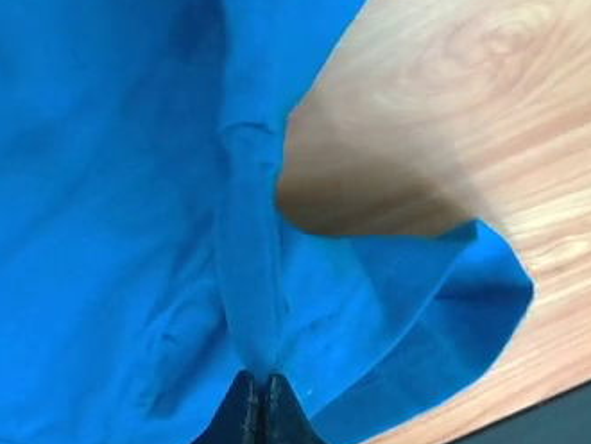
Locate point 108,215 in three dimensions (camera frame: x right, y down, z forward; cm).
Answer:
(-6.2, -0.2, 23.2)

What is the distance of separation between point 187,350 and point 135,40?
0.362ft

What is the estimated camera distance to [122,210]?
232mm

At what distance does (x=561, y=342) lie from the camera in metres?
0.302

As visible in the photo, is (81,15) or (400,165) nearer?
(81,15)

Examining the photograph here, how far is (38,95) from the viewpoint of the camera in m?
0.211

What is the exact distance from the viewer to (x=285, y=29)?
8.38 inches

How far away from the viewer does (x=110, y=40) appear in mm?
210

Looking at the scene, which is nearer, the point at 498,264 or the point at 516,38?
the point at 516,38

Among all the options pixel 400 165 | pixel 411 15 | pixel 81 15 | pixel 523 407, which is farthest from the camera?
pixel 523 407

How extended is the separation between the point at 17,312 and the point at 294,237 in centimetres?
10.1

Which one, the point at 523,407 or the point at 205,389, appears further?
the point at 523,407

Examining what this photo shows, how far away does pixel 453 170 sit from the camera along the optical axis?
25.5 cm

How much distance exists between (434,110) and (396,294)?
0.065m

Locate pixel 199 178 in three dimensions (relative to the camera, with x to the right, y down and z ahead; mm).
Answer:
(-32, -14, 232)

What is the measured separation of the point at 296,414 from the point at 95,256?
0.466 ft

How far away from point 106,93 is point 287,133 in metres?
0.059

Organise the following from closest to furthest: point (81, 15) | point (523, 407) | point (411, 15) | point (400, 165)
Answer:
point (81, 15), point (411, 15), point (400, 165), point (523, 407)

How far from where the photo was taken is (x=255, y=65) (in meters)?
0.214

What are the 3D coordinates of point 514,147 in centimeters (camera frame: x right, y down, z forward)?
(7.8, -2.6, 25.6)

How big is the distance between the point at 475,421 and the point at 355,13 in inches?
7.50

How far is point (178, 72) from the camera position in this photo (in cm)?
21.7

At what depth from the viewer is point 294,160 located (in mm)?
240
